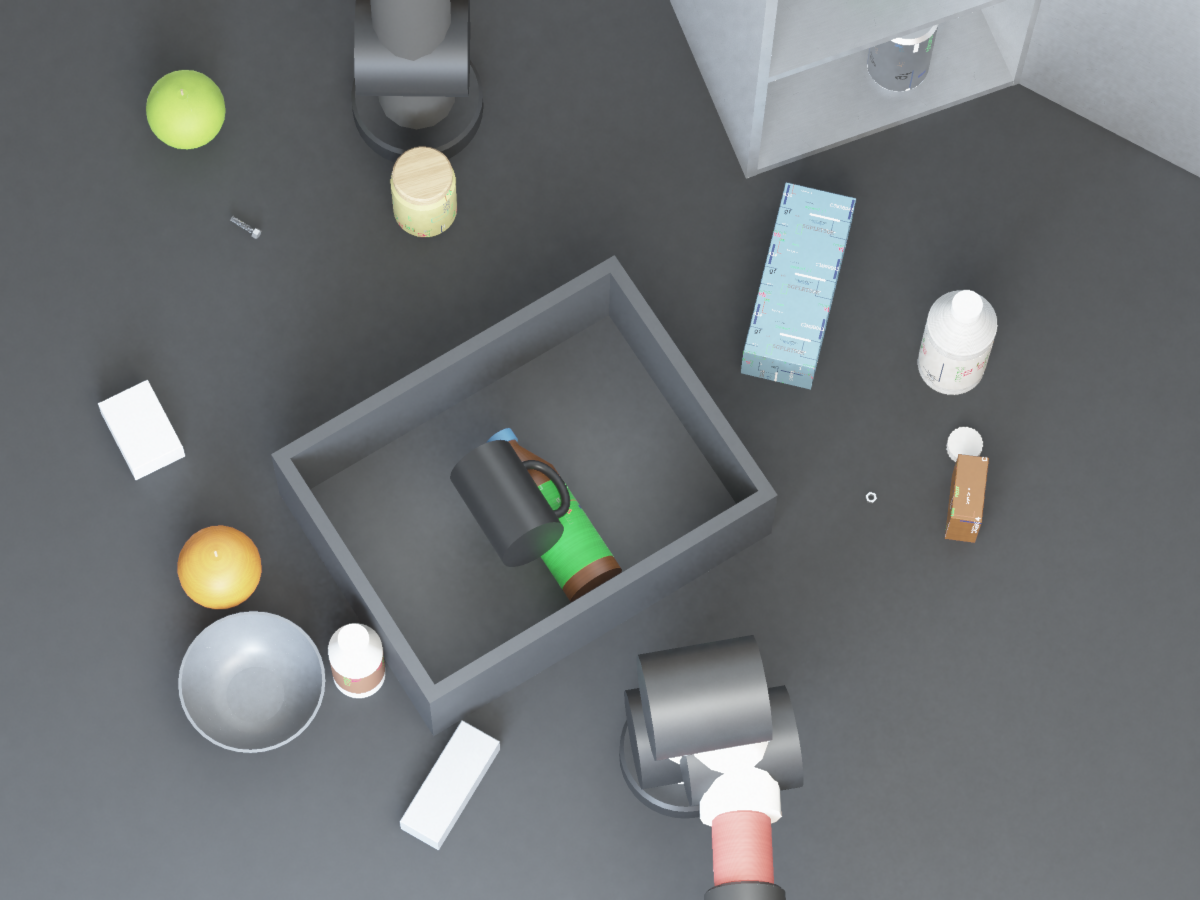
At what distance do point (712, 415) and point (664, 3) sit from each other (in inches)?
20.66

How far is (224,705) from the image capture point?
3850mm

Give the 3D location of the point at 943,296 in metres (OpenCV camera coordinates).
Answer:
(0.344, -0.154, 3.884)

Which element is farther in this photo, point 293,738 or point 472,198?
point 472,198

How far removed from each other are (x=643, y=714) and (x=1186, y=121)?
849 millimetres

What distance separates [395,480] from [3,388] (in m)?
0.415

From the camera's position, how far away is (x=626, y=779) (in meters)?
3.816

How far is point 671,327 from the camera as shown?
3995 millimetres

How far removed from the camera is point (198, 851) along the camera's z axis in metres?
3.805

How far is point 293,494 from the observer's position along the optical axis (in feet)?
12.554

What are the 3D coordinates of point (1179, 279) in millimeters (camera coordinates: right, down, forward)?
(601, -177, 4018)

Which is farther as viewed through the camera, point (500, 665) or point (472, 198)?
point (472, 198)

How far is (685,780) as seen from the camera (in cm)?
365.6

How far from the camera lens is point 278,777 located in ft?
12.569

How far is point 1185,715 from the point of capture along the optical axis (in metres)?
3.862

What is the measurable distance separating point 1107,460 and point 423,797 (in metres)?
0.781
